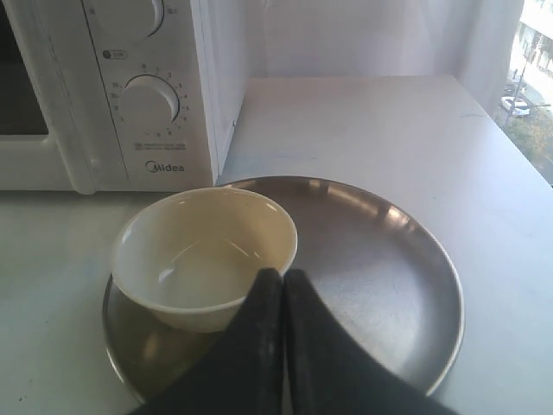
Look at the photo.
Query: Compute the depth of point (409,129) in camera coordinates.
Result: 57.0 centimeters
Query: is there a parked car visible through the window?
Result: Yes, a car can be seen outside at the upper right.
Query: Find the depth of point (439,72).
Result: 74.6 centimeters
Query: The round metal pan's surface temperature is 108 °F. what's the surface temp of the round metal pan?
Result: The pan's surface is at 108 °F.
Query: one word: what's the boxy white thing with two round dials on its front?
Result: Microwave
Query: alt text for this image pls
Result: A cream bowl rests on a round metal pan on a white surface, next to a Midea appliance.
